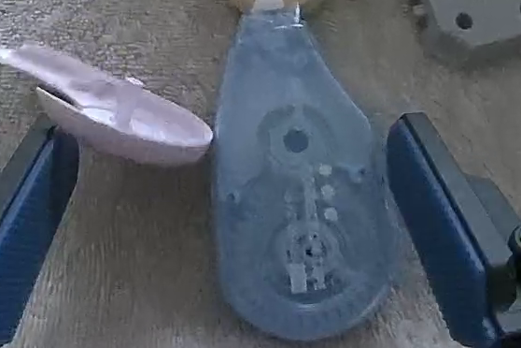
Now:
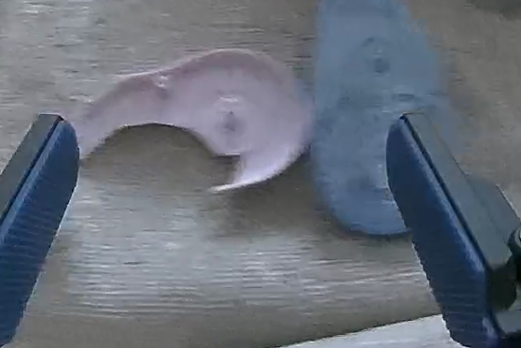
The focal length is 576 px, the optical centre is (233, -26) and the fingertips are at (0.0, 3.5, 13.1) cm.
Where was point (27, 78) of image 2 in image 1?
out of view
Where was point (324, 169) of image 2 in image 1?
[232, 263]
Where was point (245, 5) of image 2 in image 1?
[152, 46]
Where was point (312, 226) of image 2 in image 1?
[223, 329]
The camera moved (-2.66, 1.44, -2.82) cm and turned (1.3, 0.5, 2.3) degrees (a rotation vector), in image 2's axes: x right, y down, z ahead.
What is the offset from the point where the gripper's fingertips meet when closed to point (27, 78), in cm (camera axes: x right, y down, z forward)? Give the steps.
Match in image 1: out of view, so can't triangulate
Depth by eye ≈ 16.0 cm
Right of the camera ≈ -6.1 cm
Down from the camera ≈ 3.0 cm
Offset = (right, down, depth) - fingertips = (-6.1, 3.0, 16.0) - (0.0, 3.5, 13.1) = (-6.1, -0.5, 2.9) cm
Would closing now pinch that exact spot? no
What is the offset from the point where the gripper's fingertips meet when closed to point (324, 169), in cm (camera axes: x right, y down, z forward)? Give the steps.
Match in image 1: (232, 263)
Lens distortion: noticeable, but triangulation still works here
Without the rotation = (232, 263) rotated by (-1.3, -0.5, -2.3) degrees = (239, 279)
Disparity in y = 279 - 169 = 110 px
Pixels from centre = 279 - (-26) = 305 px
Depth = (focal length · move down - pixels from centre · move ahead) / disparity = (576 · 1.44 - 305 · (-2.82)) / 110 = (829.44 - (-860.1)) / 110 = 1689.54 / 110 = 15.4 cm
Right of the camera ≈ 2.5 cm
Down from the camera ≈ 5.5 cm
Offset = (right, down, depth) - fingertips = (2.5, 5.5, 15.4) - (0.0, 3.5, 13.1) = (2.5, 2.0, 2.3) cm
Would closing now pinch that exact spot? no
